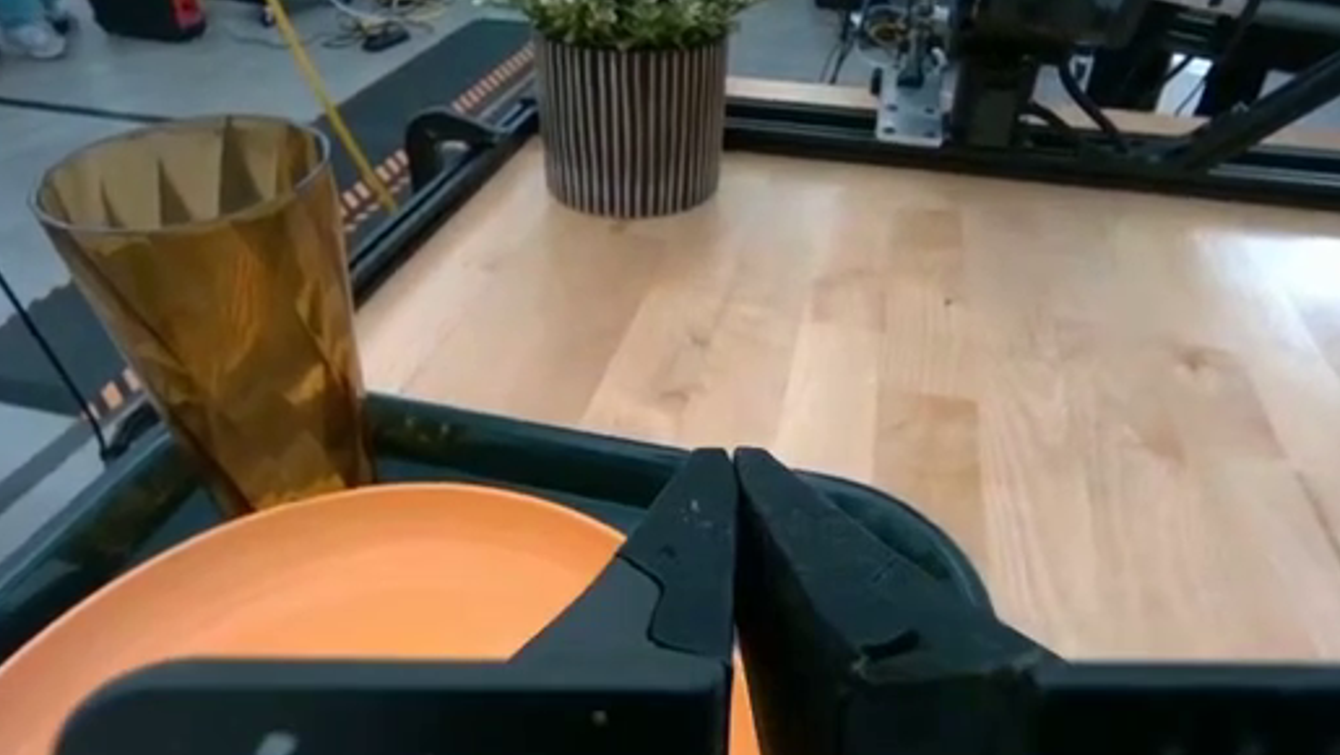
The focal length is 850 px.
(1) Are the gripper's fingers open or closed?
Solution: closed
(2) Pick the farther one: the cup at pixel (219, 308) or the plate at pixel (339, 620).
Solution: Given the cup at pixel (219, 308) and the plate at pixel (339, 620), the farther one from the lens is the plate.
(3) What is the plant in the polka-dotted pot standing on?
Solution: The pot has vertical stripes rather than polka dots, and it stands on the wooden tabletop.
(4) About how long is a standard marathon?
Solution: about 42.2 kilometres
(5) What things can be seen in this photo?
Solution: There is an amber cup, an orange plate, a dark green tray, a potted plant, a wooden tabletop and a black gripper, with some equipment and cables behind.
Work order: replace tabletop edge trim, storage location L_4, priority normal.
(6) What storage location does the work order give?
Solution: The work order gives the storage location as L_4.
